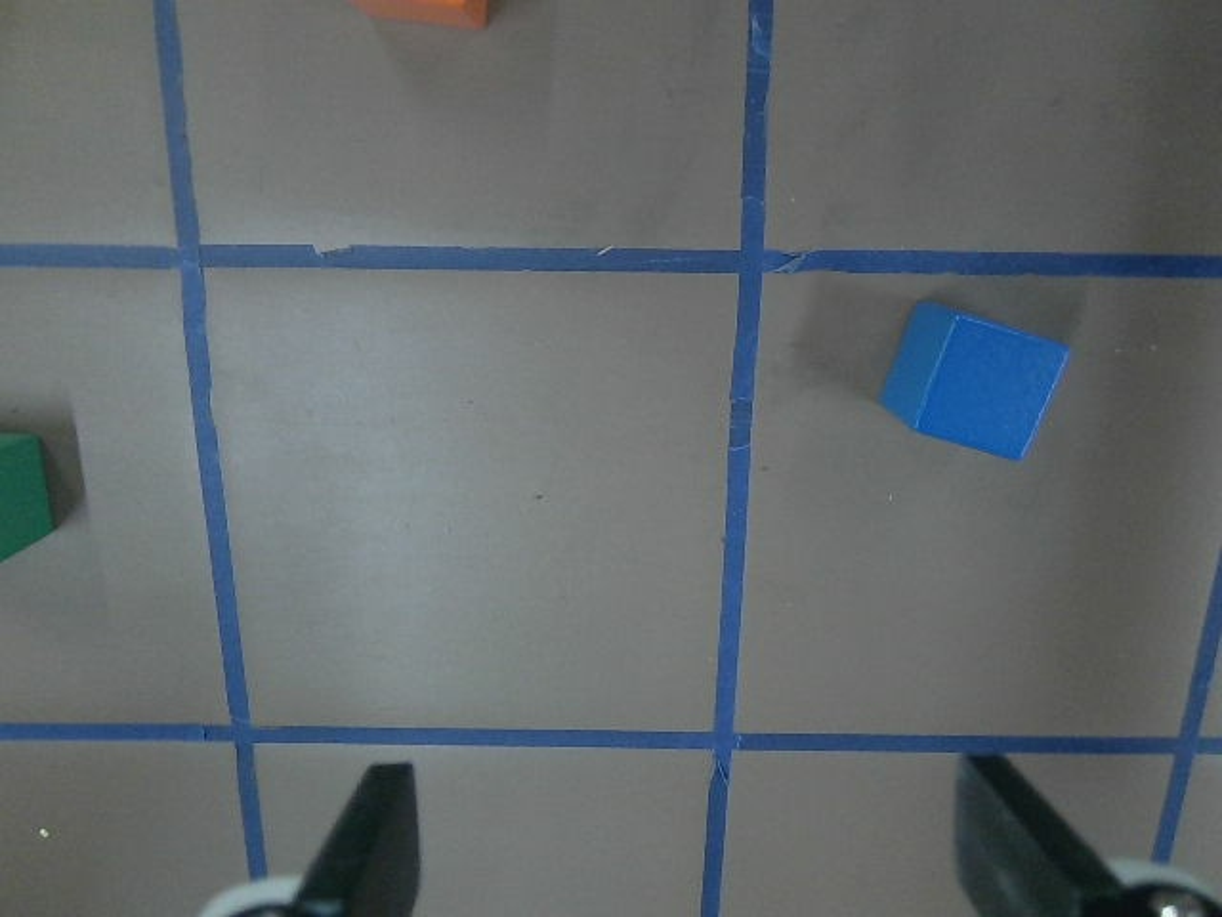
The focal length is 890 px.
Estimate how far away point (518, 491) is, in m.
0.42
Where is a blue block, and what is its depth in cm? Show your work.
Location: (974, 381)
Edges: (896, 357), (1047, 406)
Size in the image = sqrt((1047 - 896)^2 + (406 - 357)^2) = 159 px
Real size: about 6.4 cm
Depth = focal length * real size / size in the image = 890 * 6.4 / 159 = 35.8 cm
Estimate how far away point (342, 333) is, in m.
0.40
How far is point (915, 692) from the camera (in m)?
0.44
